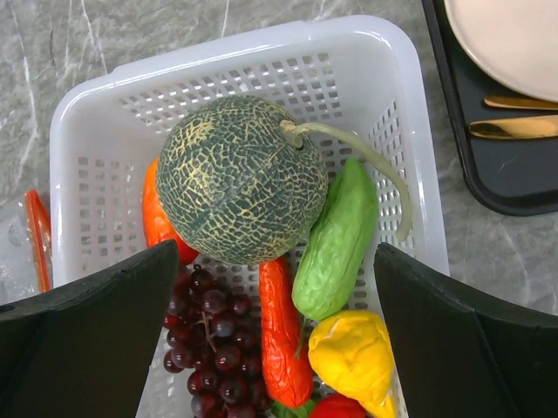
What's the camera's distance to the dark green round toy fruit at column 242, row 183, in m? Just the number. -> 0.194
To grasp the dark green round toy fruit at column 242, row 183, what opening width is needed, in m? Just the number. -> 0.099
